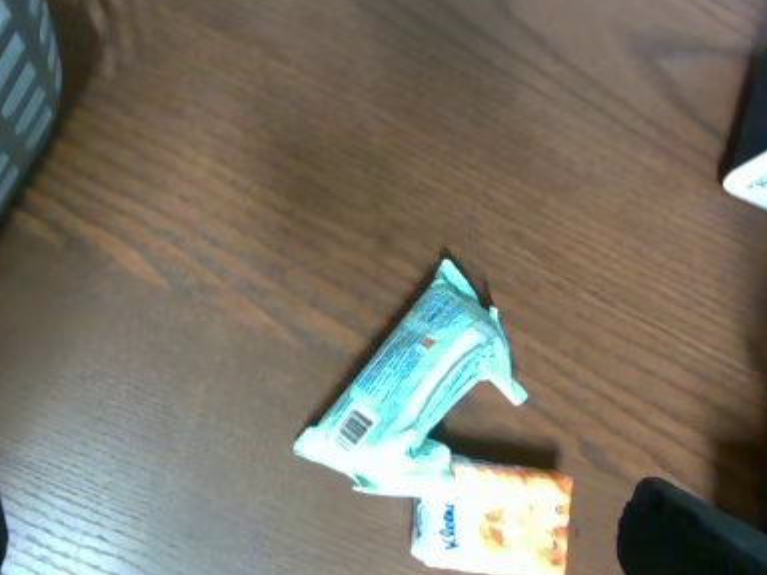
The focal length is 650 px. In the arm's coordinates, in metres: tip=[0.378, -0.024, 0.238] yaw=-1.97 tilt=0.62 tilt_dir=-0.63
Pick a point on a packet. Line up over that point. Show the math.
Packet: at (492, 530)
Going straight down, the gripper lands at: (226, 416)
Error right in the image ~ 0.130 m
Error up in the image ~ -0.053 m
Image right, in the arm's axes = (cos(yaw), sin(yaw)) = (cos(-1.97), sin(-1.97)) = (-0.389, -0.921)
Image up, in the arm's axes = (-sin(yaw), cos(yaw)) = (0.921, -0.389)
Move = error right * image right + error up * image up = 0.130 * (-0.389, -0.921) + (-0.053) * (0.921, -0.389) = (-0.099, -0.099) m
Target = tip + move = (0.378, -0.024) + (-0.099, -0.099) = (0.279, -0.123) m
Length of the move = sqrt((-0.099)**2 + (-0.099)**2) = 0.140 m
Lined up before the move (within 0.02 m)? 0.140 >= 0.02, so no
